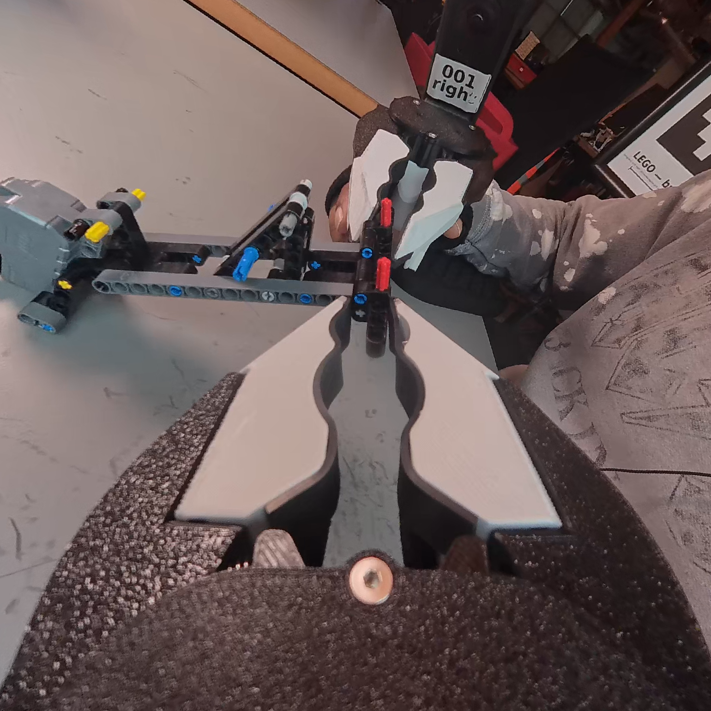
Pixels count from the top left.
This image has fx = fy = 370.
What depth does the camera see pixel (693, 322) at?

9.5 in

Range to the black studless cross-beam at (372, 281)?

5.9 in

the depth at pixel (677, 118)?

21.8 in

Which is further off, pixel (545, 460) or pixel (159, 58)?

Pixel (159, 58)

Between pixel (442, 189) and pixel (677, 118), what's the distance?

25.1 in

